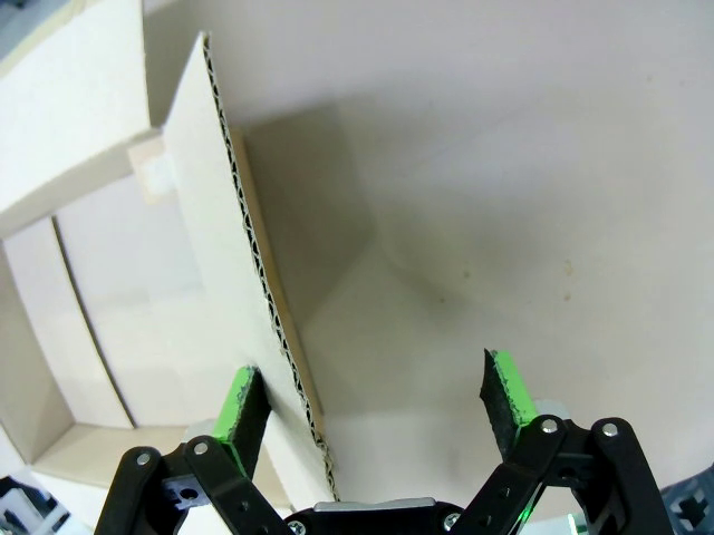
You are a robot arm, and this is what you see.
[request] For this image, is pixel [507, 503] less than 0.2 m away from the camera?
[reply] Yes
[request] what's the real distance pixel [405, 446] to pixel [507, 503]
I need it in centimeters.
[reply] 29.1 cm
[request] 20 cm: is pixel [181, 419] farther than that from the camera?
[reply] Yes
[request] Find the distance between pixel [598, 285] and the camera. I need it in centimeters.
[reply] 27.2 cm
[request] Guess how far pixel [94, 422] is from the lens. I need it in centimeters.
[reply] 39.7 cm
